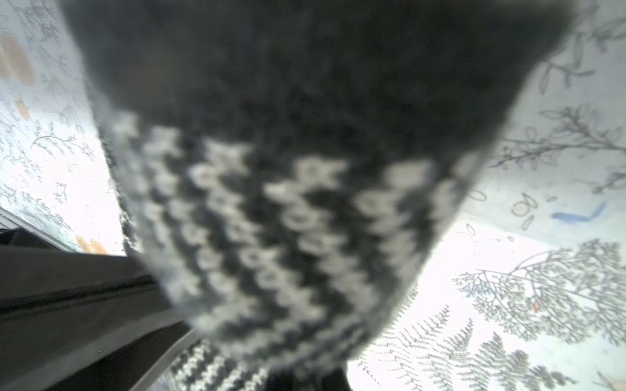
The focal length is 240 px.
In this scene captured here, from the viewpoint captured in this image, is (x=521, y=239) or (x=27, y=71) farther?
(x=27, y=71)

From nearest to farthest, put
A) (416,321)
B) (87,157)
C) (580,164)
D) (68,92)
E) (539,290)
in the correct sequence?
(580,164), (539,290), (416,321), (68,92), (87,157)

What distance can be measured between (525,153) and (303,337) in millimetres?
101

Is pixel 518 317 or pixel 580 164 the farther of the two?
pixel 518 317

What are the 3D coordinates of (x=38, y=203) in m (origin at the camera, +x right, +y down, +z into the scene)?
(-0.377, 0.011, 0.314)

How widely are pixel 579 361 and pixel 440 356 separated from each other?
61mm

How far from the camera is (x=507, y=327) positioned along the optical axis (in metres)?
0.125

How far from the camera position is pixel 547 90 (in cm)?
8.3

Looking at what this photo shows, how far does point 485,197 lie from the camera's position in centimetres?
10.4

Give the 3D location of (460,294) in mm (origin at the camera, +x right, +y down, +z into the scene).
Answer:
(77, 48, 127)

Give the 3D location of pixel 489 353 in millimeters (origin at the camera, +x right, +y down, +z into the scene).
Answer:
(97, 81, 136)

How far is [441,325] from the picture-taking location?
0.460ft

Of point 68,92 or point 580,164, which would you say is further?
point 68,92

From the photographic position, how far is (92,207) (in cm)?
25.5

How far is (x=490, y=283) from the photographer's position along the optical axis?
0.391 ft

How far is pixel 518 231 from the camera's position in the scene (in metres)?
0.105

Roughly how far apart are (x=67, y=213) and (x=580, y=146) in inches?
17.79

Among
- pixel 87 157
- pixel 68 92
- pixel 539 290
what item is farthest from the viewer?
pixel 87 157

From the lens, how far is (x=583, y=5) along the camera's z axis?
72mm

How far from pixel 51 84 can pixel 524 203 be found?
0.333 meters

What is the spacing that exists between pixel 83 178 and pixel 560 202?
35.9cm

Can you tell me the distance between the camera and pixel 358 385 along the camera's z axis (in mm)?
196

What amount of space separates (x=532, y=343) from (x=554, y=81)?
0.117m
